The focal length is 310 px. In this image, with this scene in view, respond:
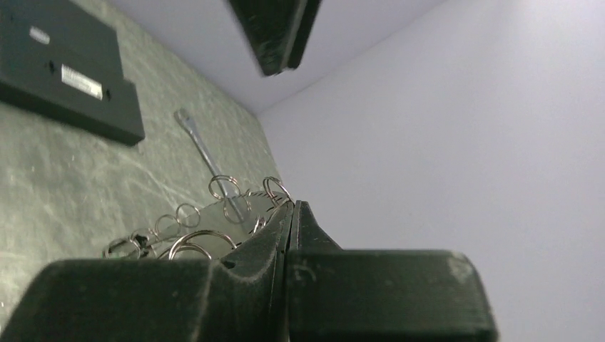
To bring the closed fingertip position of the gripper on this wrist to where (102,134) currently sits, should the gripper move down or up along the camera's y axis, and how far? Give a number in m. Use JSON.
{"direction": "up", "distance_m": 0.062}

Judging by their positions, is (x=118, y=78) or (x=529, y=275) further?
(x=529, y=275)

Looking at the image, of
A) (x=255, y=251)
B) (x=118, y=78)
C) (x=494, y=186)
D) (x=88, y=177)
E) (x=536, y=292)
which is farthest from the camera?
(x=494, y=186)

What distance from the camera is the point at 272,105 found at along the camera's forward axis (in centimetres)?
99.4

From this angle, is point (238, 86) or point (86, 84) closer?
point (86, 84)

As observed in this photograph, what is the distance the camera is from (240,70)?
81.8cm

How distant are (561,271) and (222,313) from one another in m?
0.792

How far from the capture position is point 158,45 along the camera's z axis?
2.068ft

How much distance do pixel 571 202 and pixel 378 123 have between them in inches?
17.97

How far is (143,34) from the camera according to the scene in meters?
0.597

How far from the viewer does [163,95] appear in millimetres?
554

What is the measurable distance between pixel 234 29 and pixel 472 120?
609mm

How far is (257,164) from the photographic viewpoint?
79.5cm

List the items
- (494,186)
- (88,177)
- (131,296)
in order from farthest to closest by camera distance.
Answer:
(494,186)
(88,177)
(131,296)

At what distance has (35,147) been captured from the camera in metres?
0.301

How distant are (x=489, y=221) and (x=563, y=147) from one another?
0.741 feet

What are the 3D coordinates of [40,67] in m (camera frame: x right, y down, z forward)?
(-0.281, -0.108, 0.322)

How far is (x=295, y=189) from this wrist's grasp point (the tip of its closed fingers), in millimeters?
737

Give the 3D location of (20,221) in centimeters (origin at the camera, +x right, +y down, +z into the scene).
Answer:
(-24.4, 4.4, 25.9)

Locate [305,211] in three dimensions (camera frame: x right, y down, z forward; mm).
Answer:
(-1, 17, 125)

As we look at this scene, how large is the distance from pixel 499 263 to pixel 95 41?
826mm

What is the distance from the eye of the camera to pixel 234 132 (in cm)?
76.2

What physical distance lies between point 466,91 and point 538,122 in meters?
0.174

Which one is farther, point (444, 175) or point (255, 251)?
point (444, 175)

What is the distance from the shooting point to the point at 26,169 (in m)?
0.284

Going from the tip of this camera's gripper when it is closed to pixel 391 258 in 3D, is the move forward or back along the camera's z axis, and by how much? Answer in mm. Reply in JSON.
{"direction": "back", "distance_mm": 116}

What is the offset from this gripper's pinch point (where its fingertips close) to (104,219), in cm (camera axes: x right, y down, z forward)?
(-21.3, 3.5, 18.1)
